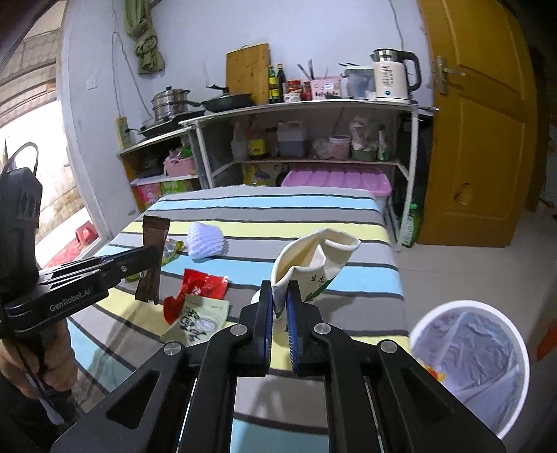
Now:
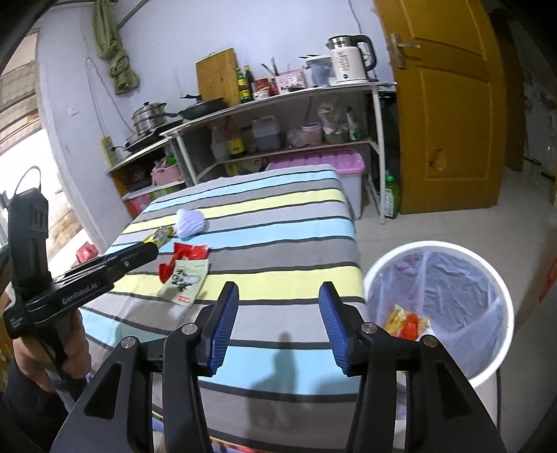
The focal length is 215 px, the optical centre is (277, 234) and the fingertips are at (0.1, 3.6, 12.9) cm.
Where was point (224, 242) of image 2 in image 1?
[247, 277]
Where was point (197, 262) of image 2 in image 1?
[213, 301]
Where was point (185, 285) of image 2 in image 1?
[197, 333]
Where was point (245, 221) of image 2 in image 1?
[274, 252]
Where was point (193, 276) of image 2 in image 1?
[208, 321]
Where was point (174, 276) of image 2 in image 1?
[183, 318]
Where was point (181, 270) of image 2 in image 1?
[192, 311]
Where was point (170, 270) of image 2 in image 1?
[178, 307]
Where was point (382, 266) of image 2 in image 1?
[424, 326]
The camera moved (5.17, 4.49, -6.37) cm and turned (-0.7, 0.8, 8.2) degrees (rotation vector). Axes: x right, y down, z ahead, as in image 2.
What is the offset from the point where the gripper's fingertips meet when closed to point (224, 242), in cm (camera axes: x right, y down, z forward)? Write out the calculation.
In image 1: (247, 277)
Lens distortion: small
With the camera's turn undone = (247, 277) rotated by (0.7, -0.8, -8.2) degrees = (250, 278)
Disparity in y = 278 - 242 = 36 px
Pixels from centre = 278 - 234 = 44 px
Depth = (focal length * move down - pixels from centre * move ahead) / disparity = (215 * 4.49 - 44 * (-6.37)) / 36 = (965.35 - (-280.28)) / 36 = 1245.63 / 36 = 34.6 cm
Right of the camera: about -8.8 cm
Down from the camera: about 1.3 cm
From the fingertips = (right, down, depth) - fingertips = (-8.8, 1.3, 34.6) - (0.1, 3.6, 12.9) = (-8.9, -2.3, 21.7) cm
Between the fingers? no
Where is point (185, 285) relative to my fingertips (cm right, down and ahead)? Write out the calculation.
In image 1: (197, 333)
Lens distortion: too large to triangulate
Estimated depth: about 26.6 cm
Right of the camera: about -12.4 cm
Down from the camera: about 6.9 cm
From the fingertips = (right, down, depth) - fingertips = (-12.4, 6.9, 26.6) - (0.1, 3.6, 12.9) = (-12.5, 3.3, 13.7) cm
Between the fingers? no
